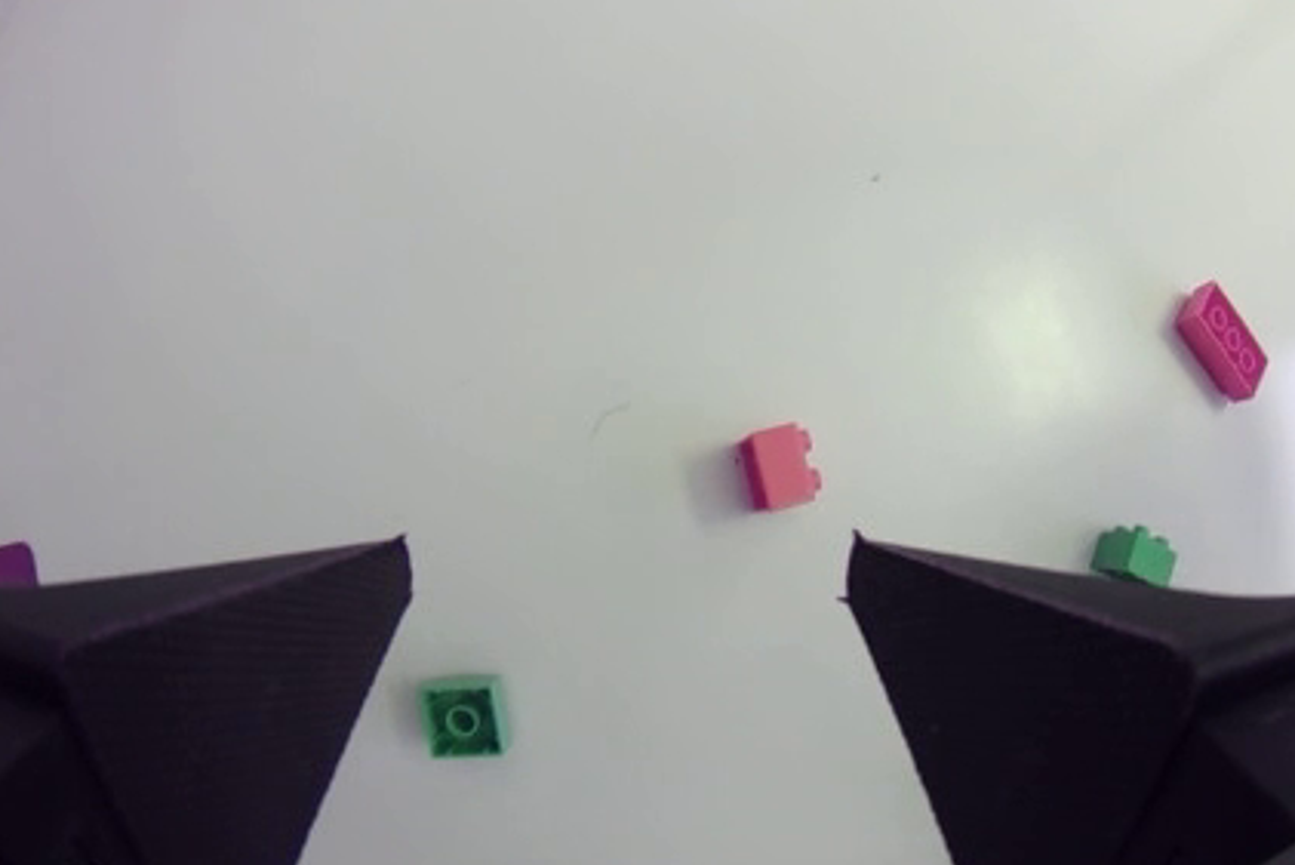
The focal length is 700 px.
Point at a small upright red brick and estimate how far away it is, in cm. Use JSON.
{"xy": [776, 466], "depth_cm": 26.3}
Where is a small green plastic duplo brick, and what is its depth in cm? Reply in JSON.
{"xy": [1133, 552], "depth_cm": 24.7}
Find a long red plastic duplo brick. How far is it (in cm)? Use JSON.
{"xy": [1219, 340], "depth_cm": 27.6}
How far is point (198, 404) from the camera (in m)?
0.301
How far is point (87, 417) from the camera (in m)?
0.301
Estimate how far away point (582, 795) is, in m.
0.265
